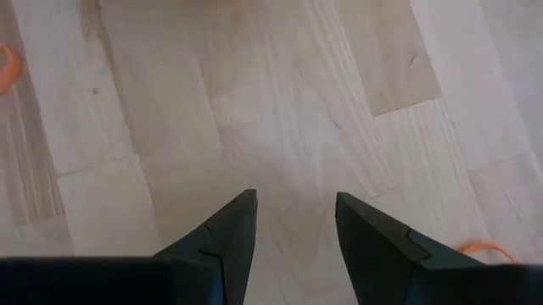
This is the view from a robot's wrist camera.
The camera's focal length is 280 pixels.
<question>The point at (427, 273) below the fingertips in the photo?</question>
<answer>yes</answer>
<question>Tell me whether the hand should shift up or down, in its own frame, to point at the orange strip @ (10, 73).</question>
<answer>up</answer>
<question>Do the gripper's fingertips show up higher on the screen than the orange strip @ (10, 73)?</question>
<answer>no</answer>
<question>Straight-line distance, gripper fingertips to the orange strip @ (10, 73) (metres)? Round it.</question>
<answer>around 0.18 metres</answer>
